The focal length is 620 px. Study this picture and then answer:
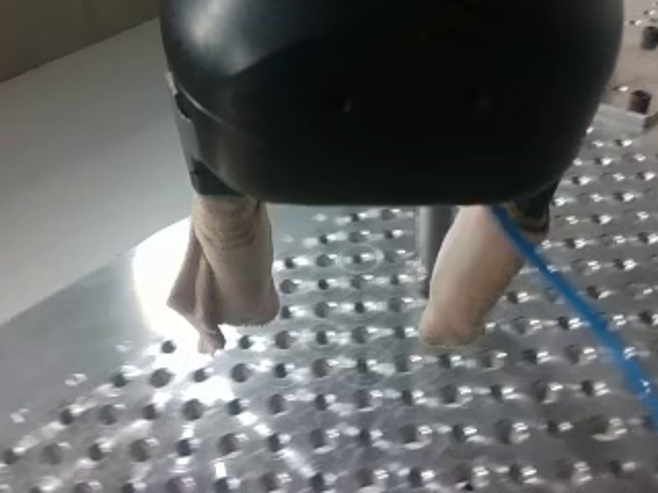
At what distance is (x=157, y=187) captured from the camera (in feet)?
5.152

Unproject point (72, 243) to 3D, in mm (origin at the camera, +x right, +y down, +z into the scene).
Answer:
(-587, -7, 1430)

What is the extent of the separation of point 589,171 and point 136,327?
0.209m

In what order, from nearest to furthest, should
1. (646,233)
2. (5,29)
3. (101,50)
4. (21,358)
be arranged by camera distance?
(21,358) → (646,233) → (5,29) → (101,50)

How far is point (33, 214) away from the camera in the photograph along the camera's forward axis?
1.535m

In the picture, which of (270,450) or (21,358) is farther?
(21,358)

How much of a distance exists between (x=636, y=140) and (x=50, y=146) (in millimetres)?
1780

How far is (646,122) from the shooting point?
1.024ft

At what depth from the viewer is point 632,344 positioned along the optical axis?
0.210 m

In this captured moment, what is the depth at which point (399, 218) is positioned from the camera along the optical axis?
0.274m

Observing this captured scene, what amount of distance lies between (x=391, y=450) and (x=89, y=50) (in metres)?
2.473

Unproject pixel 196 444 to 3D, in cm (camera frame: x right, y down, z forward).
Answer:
(-4.2, 6.2, 19.4)

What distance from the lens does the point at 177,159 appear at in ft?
5.470

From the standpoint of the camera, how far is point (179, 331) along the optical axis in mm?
233

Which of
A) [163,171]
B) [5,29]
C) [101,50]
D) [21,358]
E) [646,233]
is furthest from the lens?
[101,50]

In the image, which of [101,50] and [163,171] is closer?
[163,171]

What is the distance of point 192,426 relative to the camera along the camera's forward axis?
20.0 centimetres

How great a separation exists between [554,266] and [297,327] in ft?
0.334

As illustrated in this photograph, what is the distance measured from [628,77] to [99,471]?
322mm

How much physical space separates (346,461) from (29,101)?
216.4cm

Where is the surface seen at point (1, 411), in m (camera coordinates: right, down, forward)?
(-0.111, 0.056, 0.210)

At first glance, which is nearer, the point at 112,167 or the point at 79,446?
the point at 79,446

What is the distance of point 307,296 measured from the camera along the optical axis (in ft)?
0.795
